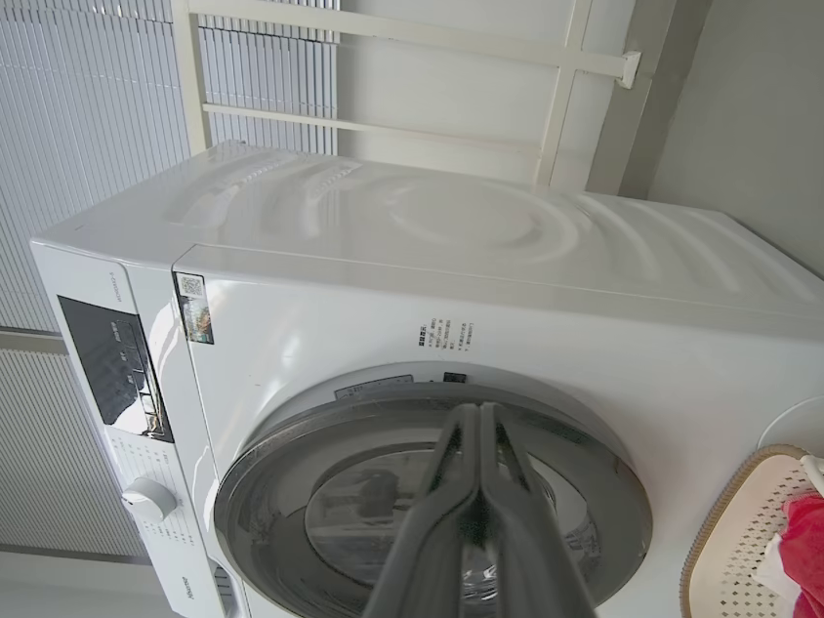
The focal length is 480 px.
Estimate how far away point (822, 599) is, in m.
0.40
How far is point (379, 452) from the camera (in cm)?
47.3
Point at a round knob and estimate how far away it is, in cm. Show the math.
Location: (149, 501)
Edges: (131, 483), (164, 516)
Apparent size = sqrt((164 - 131)**2 + (516 - 483)**2) = 47 px
True size ~ 5.4 cm
Depth = focal length * true size / apparent size = 480 * 5.4 / 47 = 55.1 cm
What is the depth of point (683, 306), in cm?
44.8
